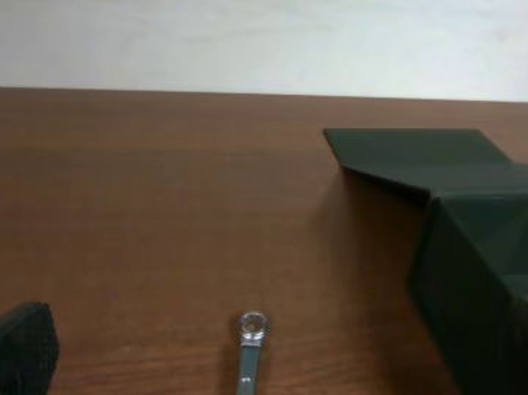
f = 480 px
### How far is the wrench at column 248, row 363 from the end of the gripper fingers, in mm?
195 millimetres

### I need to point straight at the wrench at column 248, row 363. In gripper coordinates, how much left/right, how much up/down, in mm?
19 millimetres to the left, then 153 millimetres down

